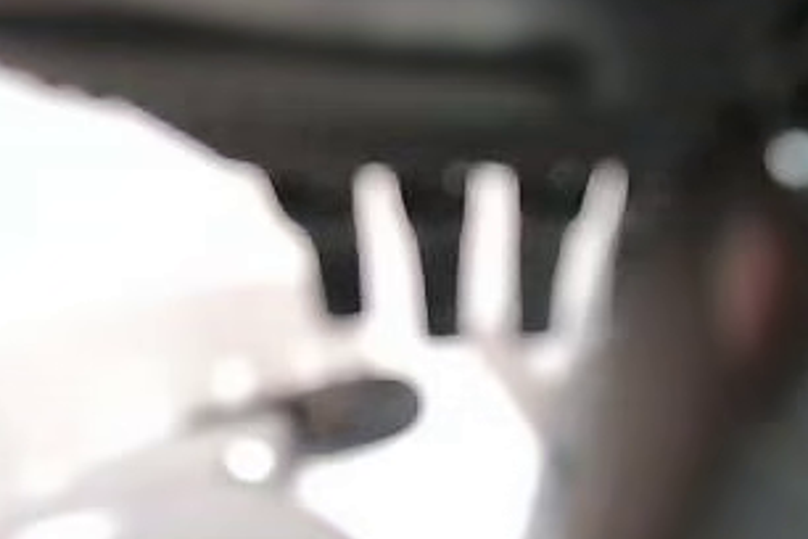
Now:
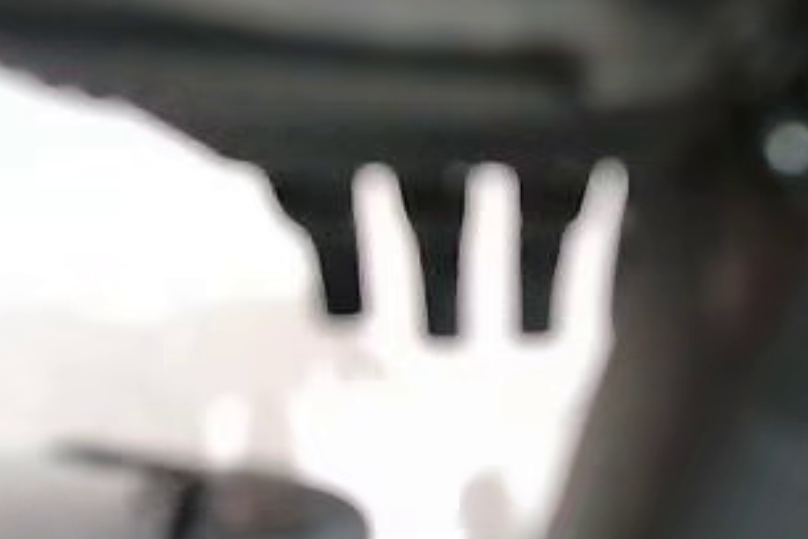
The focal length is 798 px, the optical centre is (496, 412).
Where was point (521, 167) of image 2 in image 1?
on the gripper
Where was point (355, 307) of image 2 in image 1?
on the gripper
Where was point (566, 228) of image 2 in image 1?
on the gripper
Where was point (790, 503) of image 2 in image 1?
on the gripper
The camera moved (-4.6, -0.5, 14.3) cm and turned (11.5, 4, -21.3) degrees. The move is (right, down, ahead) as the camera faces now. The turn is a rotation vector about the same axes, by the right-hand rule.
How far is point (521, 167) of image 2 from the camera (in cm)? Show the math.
Same point in image 1: it moves with the camera, so can't triangulate
Depth by eye ≈ 7.7 cm
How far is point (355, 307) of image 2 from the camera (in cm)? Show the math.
Same point in image 1: it moves with the camera, so can't triangulate
Depth by eye ≈ 19.5 cm
